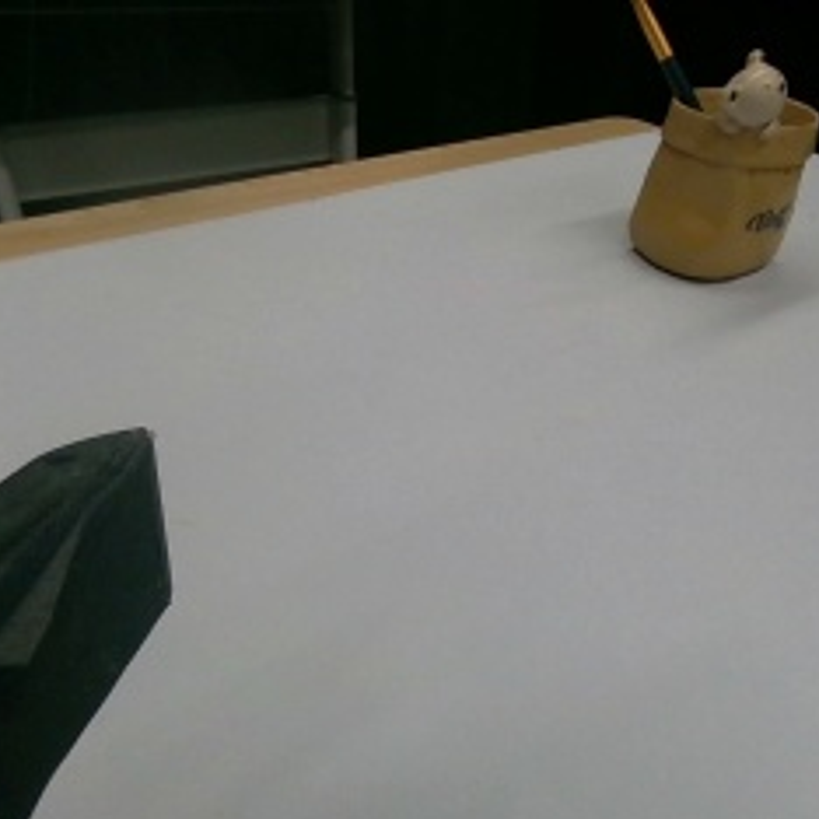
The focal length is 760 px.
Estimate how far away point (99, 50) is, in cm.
146.1
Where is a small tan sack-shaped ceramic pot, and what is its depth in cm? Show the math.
Location: (715, 201)
Edge pixels: (652, 157), (793, 208)
Apparent size = √((793 − 652)² + (208 − 157)²) = 150 px
Actual size ≈ 7.6 cm
Distance = focal length × actual size / apparent size = 760 × 7.6 / 150 = 38.5 cm
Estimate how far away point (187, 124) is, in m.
1.62
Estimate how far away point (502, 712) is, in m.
0.19
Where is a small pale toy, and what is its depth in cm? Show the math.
Location: (754, 103)
Edge pixels: (743, 129), (765, 63)
Apparent size = √((765 − 743)² + (129 − 63)²) = 70 px
Actual size ≈ 2.9 cm
Distance = focal length × actual size / apparent size = 760 × 2.9 / 70 = 31.5 cm
